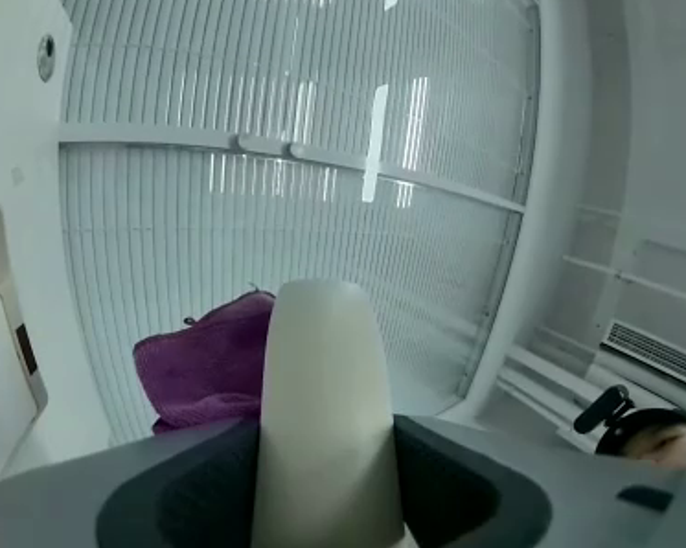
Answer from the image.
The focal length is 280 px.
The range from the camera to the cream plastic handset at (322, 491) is 7.9 cm.
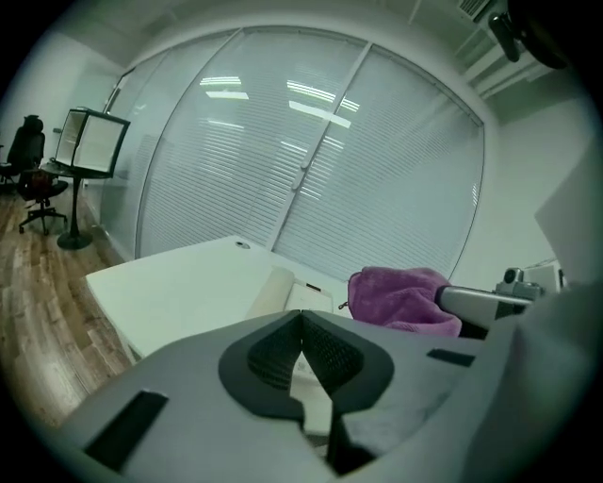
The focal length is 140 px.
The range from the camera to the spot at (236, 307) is 26.4 cm.
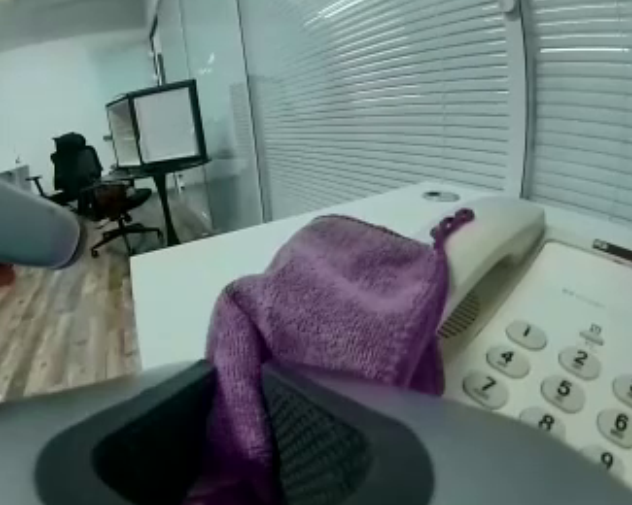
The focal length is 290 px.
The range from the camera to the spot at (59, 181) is 264.1 cm.
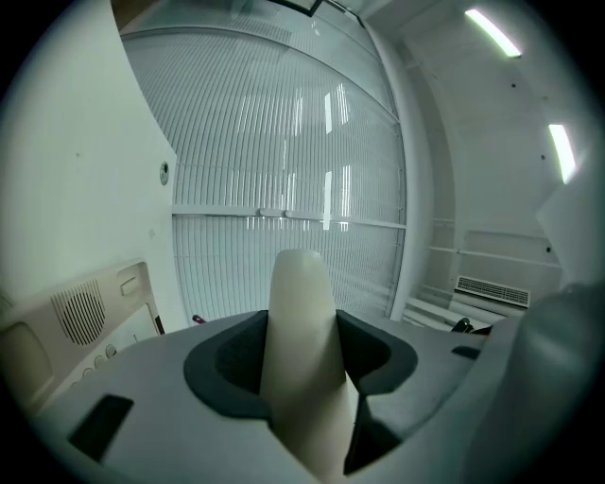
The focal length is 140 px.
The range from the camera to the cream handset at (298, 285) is 9.6 cm.
